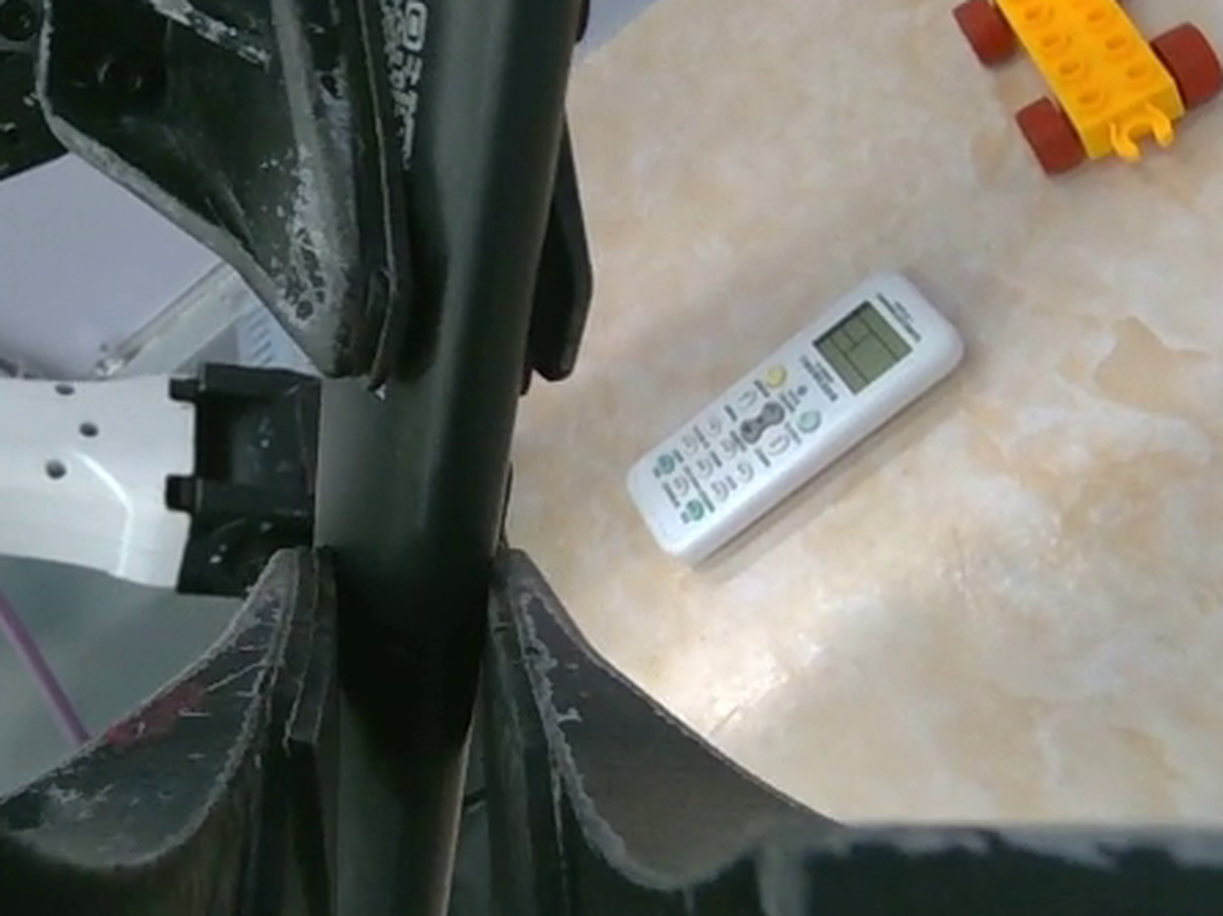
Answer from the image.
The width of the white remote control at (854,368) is 4.6 cm.
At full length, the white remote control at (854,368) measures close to 12.9 cm.
